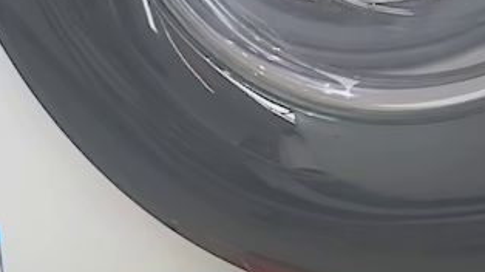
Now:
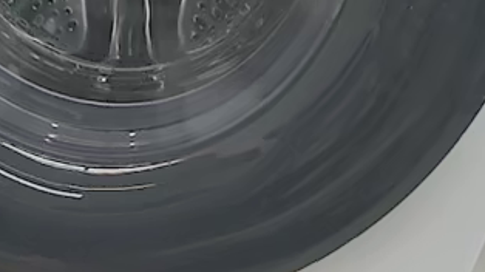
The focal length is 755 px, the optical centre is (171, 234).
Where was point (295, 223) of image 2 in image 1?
out of view
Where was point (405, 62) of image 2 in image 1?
out of view
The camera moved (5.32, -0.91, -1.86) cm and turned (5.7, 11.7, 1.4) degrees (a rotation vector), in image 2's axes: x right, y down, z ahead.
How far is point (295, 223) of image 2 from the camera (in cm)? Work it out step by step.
Match in image 1: out of view, so can't triangulate
Depth by eye ≈ 45.4 cm
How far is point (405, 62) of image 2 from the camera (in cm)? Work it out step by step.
Match in image 1: out of view, so can't triangulate
Depth by eye ≈ 41.5 cm
